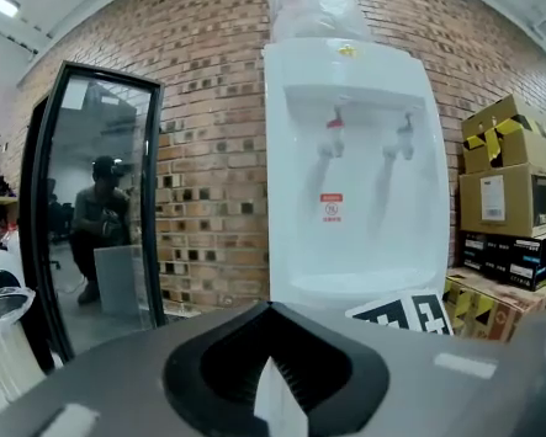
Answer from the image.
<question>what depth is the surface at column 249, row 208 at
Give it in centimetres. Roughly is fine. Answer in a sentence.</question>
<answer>Along the camera's viewing axis, the surface at column 249, row 208 is 67 cm out.</answer>
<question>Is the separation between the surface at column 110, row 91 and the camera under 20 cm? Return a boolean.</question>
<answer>false</answer>
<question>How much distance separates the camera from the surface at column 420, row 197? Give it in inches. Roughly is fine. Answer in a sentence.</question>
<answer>The distance from the camera to the surface at column 420, row 197 is 10 in.</answer>
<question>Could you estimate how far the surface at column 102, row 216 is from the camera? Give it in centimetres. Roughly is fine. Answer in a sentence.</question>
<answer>In camera coordinates, the surface at column 102, row 216 has a depth of 44 cm.</answer>
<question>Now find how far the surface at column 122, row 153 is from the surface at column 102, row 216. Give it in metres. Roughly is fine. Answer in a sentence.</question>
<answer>The surface at column 102, row 216 and the surface at column 122, row 153 sit about 0.21 m from each other.</answer>
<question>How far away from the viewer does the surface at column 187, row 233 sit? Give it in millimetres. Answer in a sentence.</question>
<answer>The camera is separated from the surface at column 187, row 233 by 693 mm.</answer>
